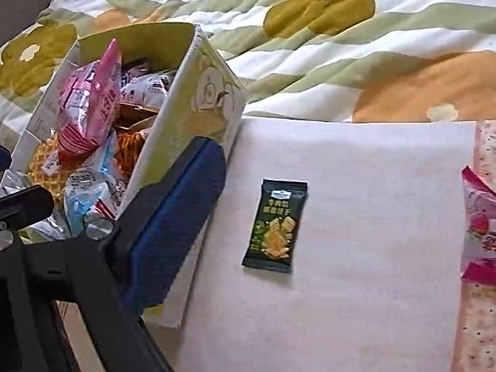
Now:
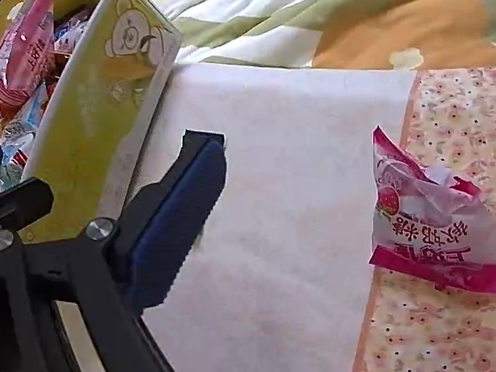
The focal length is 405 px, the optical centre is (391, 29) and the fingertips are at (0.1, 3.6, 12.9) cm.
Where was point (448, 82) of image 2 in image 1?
out of view
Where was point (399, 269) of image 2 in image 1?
[484, 282]
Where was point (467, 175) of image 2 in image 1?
out of view
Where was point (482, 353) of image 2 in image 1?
out of view
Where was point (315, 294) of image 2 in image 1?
[410, 312]
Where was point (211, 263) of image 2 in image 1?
[305, 295]
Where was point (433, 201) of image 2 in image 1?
out of view
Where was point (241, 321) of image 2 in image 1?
[341, 345]
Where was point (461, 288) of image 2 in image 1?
out of view
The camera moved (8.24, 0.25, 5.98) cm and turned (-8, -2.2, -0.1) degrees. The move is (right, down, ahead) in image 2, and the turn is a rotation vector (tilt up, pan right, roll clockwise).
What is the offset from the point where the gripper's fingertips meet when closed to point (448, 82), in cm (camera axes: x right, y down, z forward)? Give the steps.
Same point in image 1: out of view, so can't triangulate
Depth ≈ 33.9 cm
Right of the camera = (x - centre x) * depth / focal length = (448 - 391) * 33.9 / 405 = 4.8 cm
Down from the camera = (y - centre y) * depth / focal length = (82 - 29) * 33.9 / 405 = 4.4 cm
Offset = (right, down, depth) - fingertips = (4.8, 4.4, 33.9) - (0.1, 3.6, 12.9) = (4.7, 0.8, 21.0) cm
Between the fingers? no
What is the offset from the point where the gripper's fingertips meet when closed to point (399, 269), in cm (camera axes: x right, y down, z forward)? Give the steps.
Same point in image 1: (484, 282)
Lens distortion: too large to triangulate
Depth ≈ 23.8 cm
Right of the camera ≈ 0.5 cm
Down from the camera ≈ 16.2 cm
Offset = (right, down, depth) - fingertips = (0.5, 16.2, 23.8) - (0.1, 3.6, 12.9) = (0.4, 12.6, 10.9) cm
Between the fingers? no
